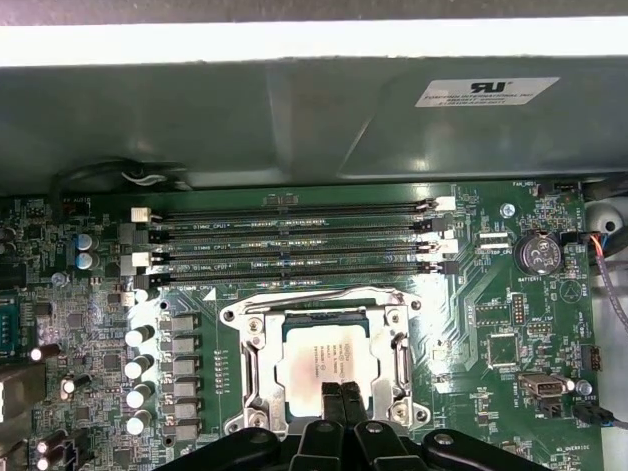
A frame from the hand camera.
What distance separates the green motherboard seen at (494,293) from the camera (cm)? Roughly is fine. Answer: 21 centimetres
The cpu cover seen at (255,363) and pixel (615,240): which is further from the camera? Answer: pixel (615,240)
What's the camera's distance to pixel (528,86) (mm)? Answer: 96 millimetres
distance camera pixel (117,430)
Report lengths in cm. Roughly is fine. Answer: 19 centimetres
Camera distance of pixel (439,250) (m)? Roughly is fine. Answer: 0.19 metres
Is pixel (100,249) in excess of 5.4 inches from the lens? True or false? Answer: true
